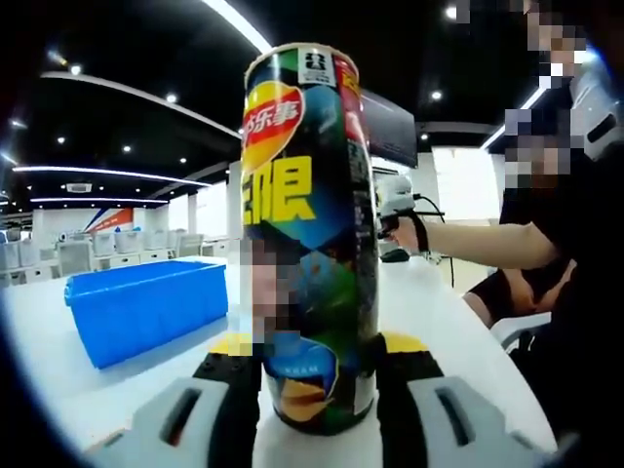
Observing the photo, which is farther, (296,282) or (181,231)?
(181,231)

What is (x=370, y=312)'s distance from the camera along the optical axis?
0.238ft

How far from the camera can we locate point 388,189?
385mm

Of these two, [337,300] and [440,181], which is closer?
[337,300]

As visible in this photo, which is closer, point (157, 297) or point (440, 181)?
point (157, 297)

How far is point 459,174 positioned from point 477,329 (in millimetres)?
4712

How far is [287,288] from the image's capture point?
2.55 inches

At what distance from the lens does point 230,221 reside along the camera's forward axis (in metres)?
4.548

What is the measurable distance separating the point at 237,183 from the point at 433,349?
497.3cm

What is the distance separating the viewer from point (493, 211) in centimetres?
320.1

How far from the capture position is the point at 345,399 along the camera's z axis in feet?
0.222

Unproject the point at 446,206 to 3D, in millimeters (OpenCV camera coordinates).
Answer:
(2693, -680, 3755)

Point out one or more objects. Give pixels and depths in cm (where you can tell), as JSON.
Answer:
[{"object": "blue box", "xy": [147, 308]}, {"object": "chip can", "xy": [307, 234], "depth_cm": 6.4}]

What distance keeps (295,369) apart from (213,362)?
4.0 centimetres

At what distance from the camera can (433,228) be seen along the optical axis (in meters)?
0.366

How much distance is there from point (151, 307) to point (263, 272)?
0.609 feet

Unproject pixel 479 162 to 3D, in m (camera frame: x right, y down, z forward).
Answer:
(3.512, -1.668, 3.284)

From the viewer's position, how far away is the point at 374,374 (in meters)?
0.081
